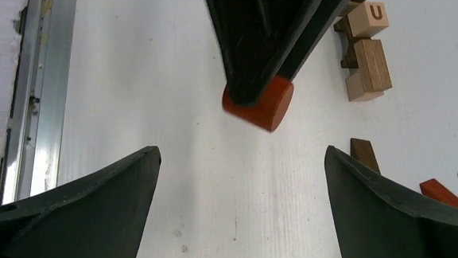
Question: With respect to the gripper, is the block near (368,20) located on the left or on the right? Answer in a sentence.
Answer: To reach the block near (368,20), the hand has to go right.

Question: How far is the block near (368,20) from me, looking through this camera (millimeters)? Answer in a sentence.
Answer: The range from the camera to the block near (368,20) is 345 mm.

